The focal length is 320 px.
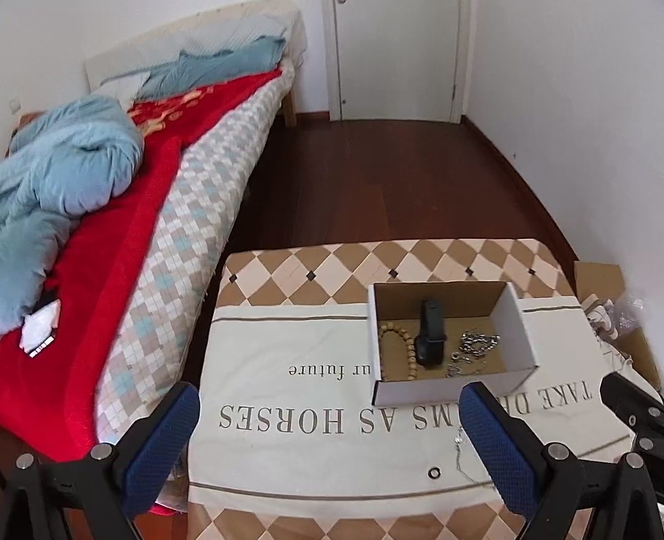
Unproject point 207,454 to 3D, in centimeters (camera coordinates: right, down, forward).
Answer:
(-14.0, 20.5, 29.1)

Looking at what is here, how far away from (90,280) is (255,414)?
0.360m

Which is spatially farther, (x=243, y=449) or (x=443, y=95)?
(x=443, y=95)

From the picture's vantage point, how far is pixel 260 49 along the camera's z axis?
142.7 centimetres

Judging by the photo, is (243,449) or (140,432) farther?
(243,449)

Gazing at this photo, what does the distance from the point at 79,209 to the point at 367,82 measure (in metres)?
1.917

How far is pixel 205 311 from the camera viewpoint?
0.552 m

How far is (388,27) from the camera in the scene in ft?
5.100

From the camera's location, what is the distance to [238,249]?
3.892 ft

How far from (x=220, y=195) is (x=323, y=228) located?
62.0 centimetres

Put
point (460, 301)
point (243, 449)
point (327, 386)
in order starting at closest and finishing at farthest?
point (243, 449), point (327, 386), point (460, 301)

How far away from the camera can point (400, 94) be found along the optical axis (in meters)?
1.916

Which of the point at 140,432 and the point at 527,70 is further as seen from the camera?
the point at 527,70

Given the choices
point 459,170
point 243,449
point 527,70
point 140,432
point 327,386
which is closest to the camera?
point 140,432

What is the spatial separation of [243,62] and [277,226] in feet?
3.213

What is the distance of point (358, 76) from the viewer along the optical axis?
71.93 inches

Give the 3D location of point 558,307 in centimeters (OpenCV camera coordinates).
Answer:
(35.6, 5.2, 40.2)

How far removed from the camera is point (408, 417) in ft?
1.041

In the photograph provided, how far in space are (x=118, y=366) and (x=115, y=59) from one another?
2.314 metres

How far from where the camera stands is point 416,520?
23.6cm

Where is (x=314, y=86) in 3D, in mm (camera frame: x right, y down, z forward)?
(-116, -1249, 1889)

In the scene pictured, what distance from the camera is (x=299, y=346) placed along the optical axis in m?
0.388

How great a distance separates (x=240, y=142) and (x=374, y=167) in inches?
35.13
